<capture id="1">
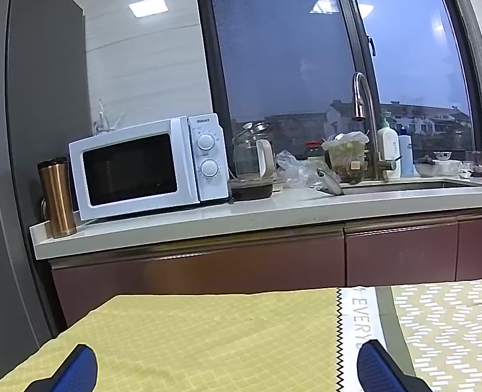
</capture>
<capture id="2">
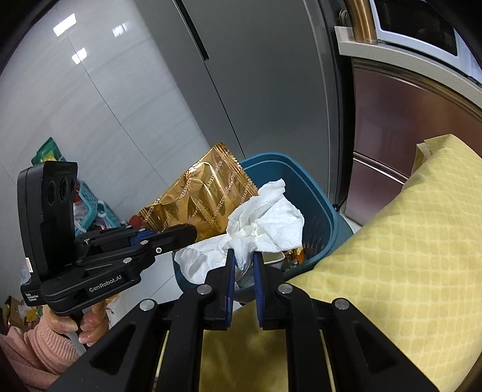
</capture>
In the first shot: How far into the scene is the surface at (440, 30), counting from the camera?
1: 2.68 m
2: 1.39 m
2
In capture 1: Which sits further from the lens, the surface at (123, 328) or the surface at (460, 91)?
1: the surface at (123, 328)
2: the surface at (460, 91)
2
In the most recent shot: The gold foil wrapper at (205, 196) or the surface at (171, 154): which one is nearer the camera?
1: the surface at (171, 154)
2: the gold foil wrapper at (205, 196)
2
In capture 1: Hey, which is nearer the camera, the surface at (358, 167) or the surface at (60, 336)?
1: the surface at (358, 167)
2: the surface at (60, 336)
2
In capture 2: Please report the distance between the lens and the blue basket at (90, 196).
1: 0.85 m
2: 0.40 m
1
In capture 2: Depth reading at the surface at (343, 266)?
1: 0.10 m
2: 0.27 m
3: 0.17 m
1
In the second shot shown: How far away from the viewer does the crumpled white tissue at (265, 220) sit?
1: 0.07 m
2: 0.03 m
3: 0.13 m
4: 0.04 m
3
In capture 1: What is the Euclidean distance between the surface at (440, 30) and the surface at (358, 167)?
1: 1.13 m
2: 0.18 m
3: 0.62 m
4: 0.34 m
1
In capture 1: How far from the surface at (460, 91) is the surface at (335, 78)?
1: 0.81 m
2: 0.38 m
1
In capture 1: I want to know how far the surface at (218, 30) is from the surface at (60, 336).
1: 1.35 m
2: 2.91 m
1
